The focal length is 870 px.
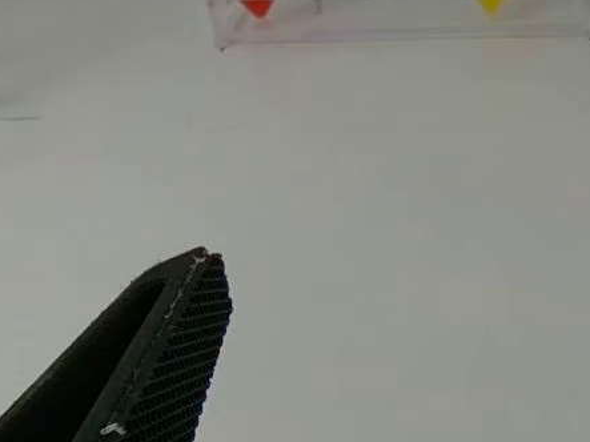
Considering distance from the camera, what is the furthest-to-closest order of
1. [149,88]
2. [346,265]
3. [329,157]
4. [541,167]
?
[149,88]
[329,157]
[541,167]
[346,265]

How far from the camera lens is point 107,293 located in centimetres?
37.0

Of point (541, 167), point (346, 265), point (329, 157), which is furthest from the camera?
point (329, 157)

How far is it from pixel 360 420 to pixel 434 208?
128 millimetres

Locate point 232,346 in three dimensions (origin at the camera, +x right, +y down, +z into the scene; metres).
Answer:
(-0.022, 0.046, 0.328)

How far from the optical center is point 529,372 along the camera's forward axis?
29.1cm

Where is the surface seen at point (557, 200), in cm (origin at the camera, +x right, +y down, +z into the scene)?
(11.7, -1.0, 37.6)

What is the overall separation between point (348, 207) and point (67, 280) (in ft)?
0.39

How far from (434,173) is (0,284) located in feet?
0.63

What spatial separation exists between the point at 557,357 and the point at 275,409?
9.9 cm

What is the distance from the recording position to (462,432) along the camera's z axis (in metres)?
0.27

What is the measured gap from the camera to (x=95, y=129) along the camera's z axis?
0.49 meters

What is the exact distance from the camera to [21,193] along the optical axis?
0.45m

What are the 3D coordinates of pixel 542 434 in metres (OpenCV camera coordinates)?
(0.079, 0.068, 0.266)

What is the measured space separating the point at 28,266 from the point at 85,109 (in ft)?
0.48

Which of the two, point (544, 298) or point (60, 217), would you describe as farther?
point (60, 217)

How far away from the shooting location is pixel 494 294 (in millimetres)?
328

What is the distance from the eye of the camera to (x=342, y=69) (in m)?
0.52

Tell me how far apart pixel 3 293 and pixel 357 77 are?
0.748 ft

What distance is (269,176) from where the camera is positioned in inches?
16.92

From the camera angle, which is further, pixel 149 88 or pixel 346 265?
pixel 149 88

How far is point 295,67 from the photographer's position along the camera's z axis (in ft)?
1.74

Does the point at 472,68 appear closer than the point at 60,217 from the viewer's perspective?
No
